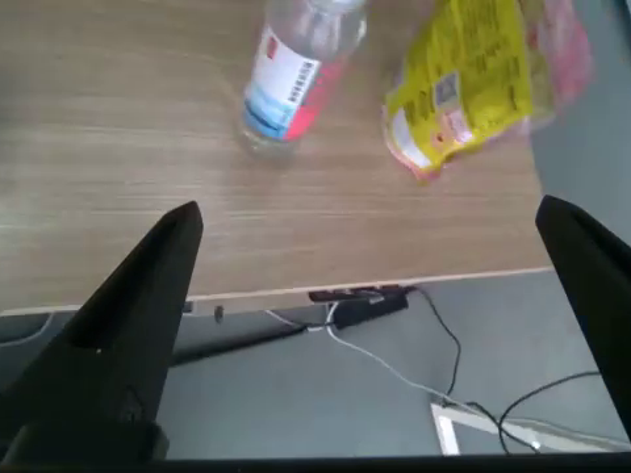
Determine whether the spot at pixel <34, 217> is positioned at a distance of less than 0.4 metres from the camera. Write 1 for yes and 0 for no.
1
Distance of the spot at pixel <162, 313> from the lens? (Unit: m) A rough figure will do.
Roughly 0.10 metres.
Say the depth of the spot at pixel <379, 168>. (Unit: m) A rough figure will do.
Roughly 0.41 metres from the viewpoint.
